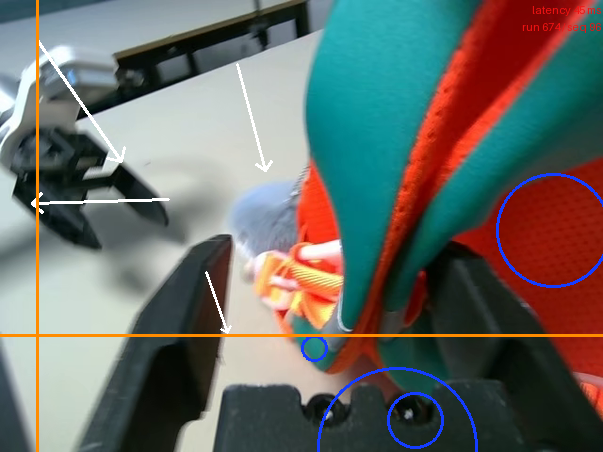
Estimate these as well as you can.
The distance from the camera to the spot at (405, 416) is 6.9 centimeters.
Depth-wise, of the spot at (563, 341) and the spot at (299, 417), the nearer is the spot at (299, 417).
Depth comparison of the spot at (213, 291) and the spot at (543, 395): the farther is the spot at (213, 291).
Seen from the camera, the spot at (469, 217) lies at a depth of 9.3 centimeters.
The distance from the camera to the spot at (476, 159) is 8.5 centimeters.
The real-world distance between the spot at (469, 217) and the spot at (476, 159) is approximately 1.6 centimeters.
